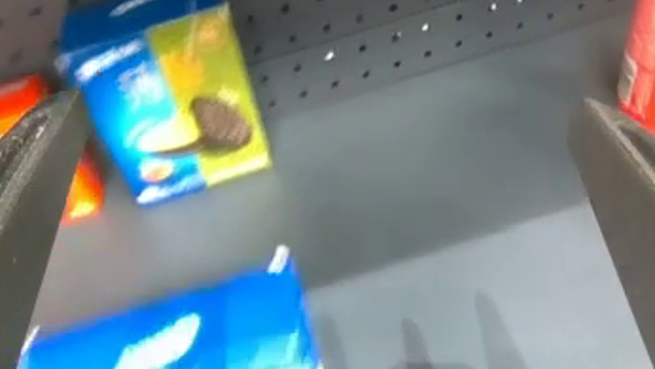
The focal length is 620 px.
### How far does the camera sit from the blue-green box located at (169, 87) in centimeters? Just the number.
36.6

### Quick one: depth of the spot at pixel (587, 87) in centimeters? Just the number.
46.8

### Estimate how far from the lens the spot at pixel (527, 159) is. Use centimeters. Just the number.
42.9

